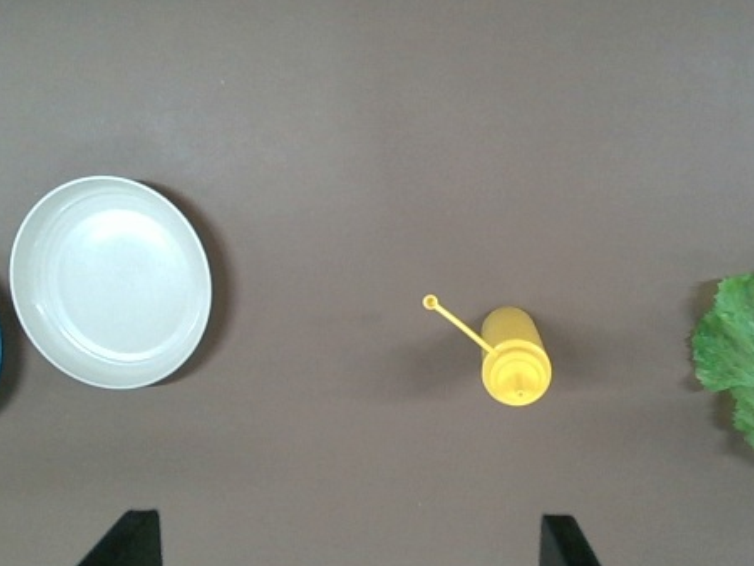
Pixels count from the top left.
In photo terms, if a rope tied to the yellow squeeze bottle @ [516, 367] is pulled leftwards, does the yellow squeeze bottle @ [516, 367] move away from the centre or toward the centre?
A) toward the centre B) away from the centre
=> A
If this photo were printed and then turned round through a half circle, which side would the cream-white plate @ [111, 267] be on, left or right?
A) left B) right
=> B
